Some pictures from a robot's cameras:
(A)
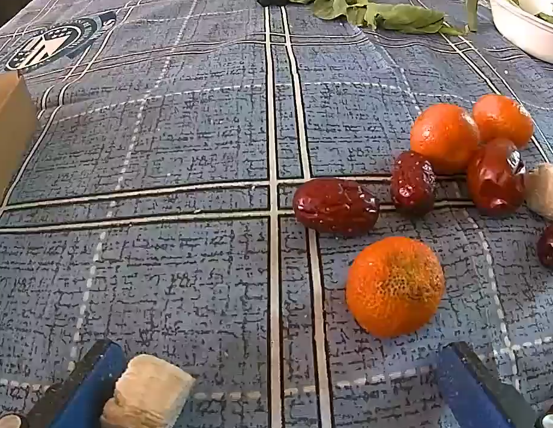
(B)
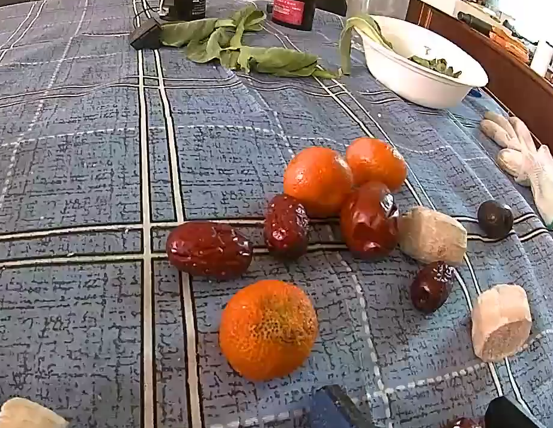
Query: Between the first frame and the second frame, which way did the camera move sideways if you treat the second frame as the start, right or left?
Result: Left.
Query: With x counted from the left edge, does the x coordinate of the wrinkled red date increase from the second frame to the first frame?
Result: Yes.
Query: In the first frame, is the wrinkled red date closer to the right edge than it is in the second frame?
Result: Yes.
